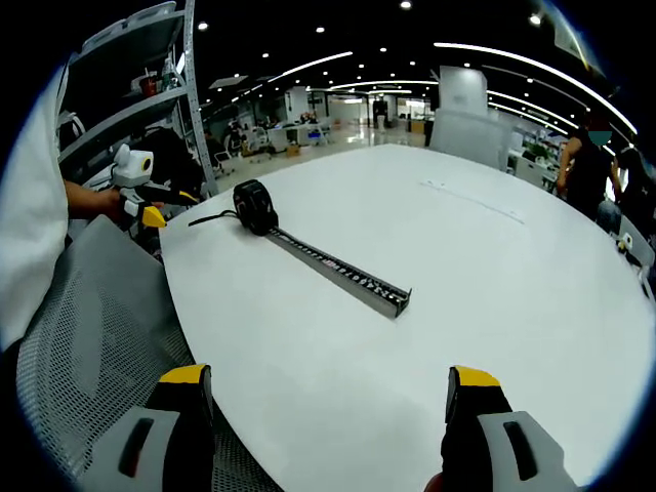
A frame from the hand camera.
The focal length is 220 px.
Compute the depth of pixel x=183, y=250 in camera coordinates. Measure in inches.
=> 14.0 in
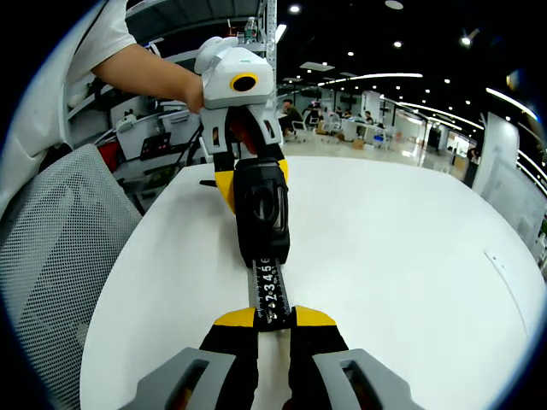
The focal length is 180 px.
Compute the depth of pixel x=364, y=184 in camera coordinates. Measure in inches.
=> 14.3 in
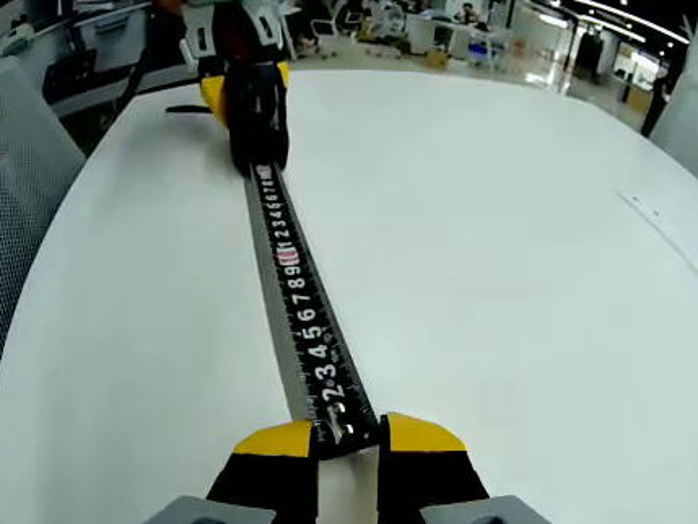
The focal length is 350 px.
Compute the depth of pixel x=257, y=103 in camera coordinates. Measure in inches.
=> 9.8 in
